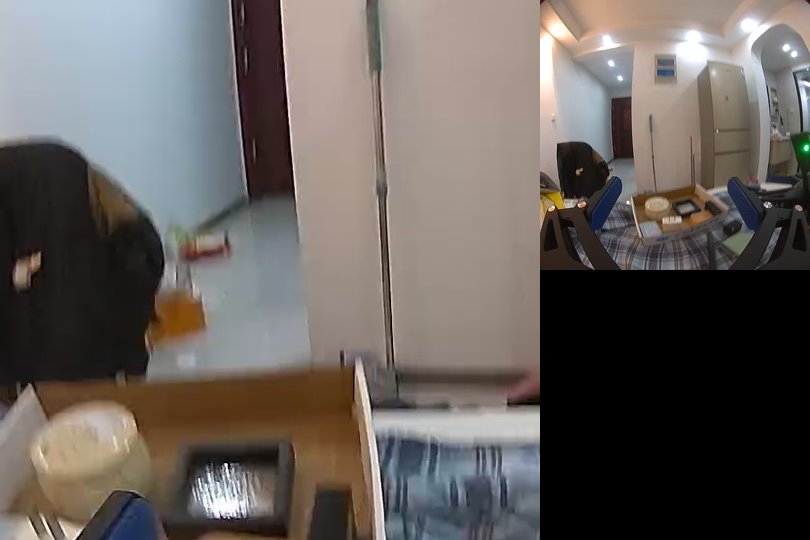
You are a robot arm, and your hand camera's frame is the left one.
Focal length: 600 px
[INFO] depth reading for point (418, 8): 1.5 meters.
[INFO] point (125, 164) z-depth: 3.1 meters.
[INFO] point (476, 26) distance from lens: 1.4 meters.
[INFO] farther object (point (252, 354) | point (255, 161)): Point (255, 161).
[INFO] farther target (point (125, 208), point (247, 273)): Point (247, 273).
